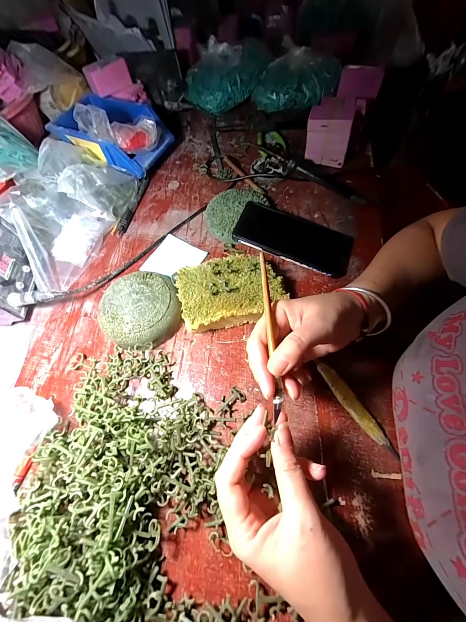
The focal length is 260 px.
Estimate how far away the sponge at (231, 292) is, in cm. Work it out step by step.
Edge pixels: (179, 300), (282, 278)
Real span across the view: about 13.9 cm
Apparent span = sqrt((282 - 179)^2 + (300 - 278)^2) = 105 px
Depth = focal length * real span / apparent span = 260 * 13.9 / 105 = 34.4 cm
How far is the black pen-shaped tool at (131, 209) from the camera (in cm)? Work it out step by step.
Edge pixels: (148, 175), (118, 234)
Real span across the view: about 11.7 cm
Apparent span = sqrt((148 - 118)^2 + (234 - 175)^2) = 66 px
Depth = focal length * real span / apparent span = 260 * 11.7 / 66 = 46.1 cm
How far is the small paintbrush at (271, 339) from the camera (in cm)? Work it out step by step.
Edge pixels: (262, 251), (277, 422)
Real span across the view: about 15.2 cm
Apparent span = sqrt((277 - 262)^2 + (422 - 251)^2) = 172 px
Depth = focal length * real span / apparent span = 260 * 15.2 / 172 = 23.0 cm
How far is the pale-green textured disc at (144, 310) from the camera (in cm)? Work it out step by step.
Edge pixels: (98, 309), (181, 309)
Real span across the view: about 10.9 cm
Apparent span = 181 - 98 = 83 px
Depth = focal length * real span / apparent span = 260 * 10.9 / 83 = 34.1 cm
